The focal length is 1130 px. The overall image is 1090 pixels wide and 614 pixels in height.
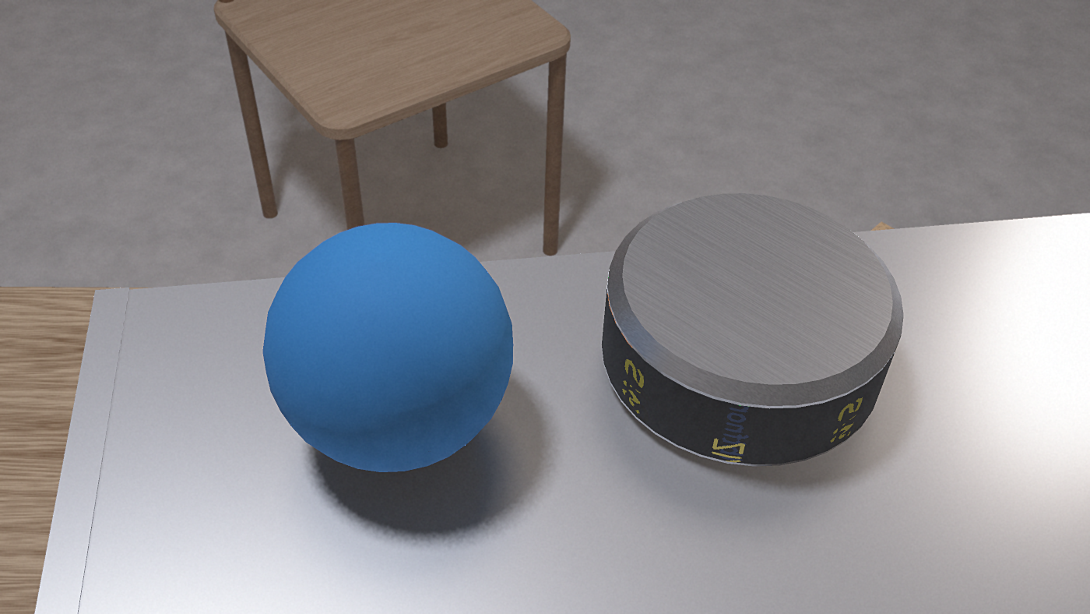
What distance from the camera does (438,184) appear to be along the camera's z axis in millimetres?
2209

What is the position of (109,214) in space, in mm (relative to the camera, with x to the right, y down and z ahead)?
(-821, -174, 2125)

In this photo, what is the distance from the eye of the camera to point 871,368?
1.001 feet

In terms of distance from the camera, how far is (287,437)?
32.5cm

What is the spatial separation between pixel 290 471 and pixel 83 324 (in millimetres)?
874

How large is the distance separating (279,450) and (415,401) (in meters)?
0.066

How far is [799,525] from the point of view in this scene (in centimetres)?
30.8

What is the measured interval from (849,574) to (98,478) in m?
0.206

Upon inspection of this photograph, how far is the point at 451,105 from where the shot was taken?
2386mm

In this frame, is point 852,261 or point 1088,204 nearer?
point 852,261

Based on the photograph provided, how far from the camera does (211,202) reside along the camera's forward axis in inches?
84.84

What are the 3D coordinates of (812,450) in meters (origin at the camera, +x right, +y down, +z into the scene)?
(0.075, 0.040, 0.316)

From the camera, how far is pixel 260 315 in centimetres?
35.7

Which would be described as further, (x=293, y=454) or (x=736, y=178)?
(x=736, y=178)

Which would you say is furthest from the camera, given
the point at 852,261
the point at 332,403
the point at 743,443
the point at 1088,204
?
the point at 1088,204

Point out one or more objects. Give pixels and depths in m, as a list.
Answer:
- ball (388, 347): 0.272 m

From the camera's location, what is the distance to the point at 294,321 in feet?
0.917

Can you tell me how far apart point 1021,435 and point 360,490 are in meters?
0.193
